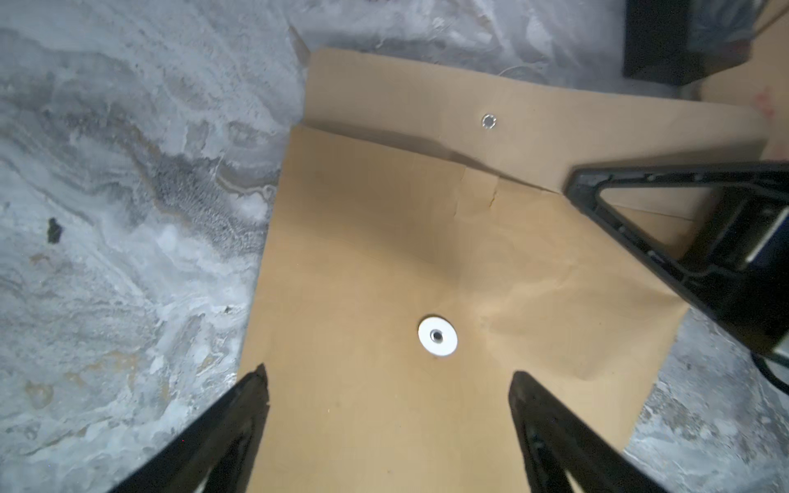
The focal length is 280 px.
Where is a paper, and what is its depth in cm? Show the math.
Pixel: (404, 237)
Opposite edges: (254, 304), (650, 390)
Apparent size = √((650 − 254)² + (390 − 304)²) = 405 px
Physical size ≈ 24.2 cm
Depth = focal length × physical size / apparent size = 280 × 24.2 / 405 = 16.7 cm
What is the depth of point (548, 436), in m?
0.075
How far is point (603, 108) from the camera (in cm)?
13.8
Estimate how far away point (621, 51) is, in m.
0.236
